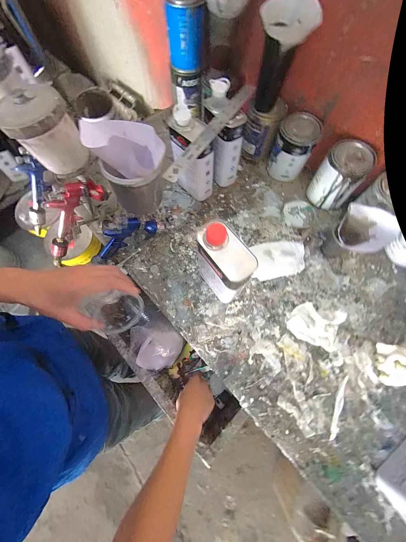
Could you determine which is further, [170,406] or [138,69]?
[138,69]

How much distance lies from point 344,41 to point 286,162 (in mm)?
226

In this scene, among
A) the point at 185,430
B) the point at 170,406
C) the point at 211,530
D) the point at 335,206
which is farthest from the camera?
the point at 211,530

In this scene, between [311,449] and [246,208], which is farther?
[246,208]

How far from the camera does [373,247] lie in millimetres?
423

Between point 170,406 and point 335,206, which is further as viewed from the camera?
point 335,206

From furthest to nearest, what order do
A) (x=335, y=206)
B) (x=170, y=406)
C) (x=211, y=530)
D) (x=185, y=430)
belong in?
(x=211, y=530), (x=335, y=206), (x=170, y=406), (x=185, y=430)

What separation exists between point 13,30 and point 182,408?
1.655 m

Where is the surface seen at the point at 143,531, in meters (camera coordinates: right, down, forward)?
(-0.080, 0.348, 0.266)

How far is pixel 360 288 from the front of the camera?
1.633ft

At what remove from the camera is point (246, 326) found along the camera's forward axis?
460mm

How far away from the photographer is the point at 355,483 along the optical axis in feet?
1.233

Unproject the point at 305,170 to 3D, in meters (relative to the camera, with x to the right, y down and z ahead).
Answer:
(0.318, -0.309, 0.612)

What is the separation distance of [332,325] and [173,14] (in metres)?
0.847

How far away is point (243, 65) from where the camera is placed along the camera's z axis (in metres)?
0.560

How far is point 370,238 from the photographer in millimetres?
447

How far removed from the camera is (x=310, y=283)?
49.9 cm

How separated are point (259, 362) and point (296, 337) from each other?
0.333 feet

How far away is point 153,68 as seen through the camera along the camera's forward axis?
36.41 inches

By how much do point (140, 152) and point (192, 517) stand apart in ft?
4.969

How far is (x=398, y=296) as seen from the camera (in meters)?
0.490

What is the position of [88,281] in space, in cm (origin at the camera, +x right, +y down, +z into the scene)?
(-16.2, 1.6, 28.2)

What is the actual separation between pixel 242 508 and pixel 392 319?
1.167 m
